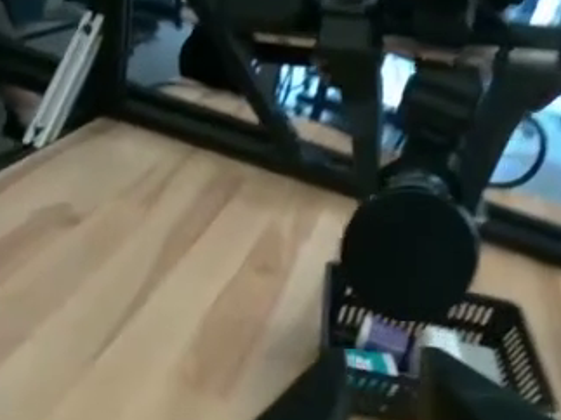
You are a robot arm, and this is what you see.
How far off is the black round disc located at (409, 240) from the hand's fingertips?
A. 9 cm
B. 5 cm
Answer: A. 9 cm
